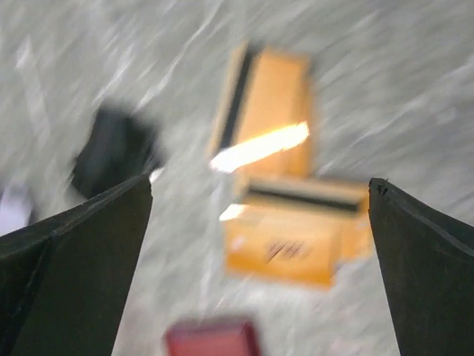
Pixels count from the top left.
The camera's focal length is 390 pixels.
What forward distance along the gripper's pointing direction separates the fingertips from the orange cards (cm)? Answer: 5.1 centimeters
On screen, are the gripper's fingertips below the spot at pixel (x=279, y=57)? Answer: yes
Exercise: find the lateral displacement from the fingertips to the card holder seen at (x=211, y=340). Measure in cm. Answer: 4.1 centimeters to the left
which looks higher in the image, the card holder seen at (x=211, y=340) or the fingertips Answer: the fingertips
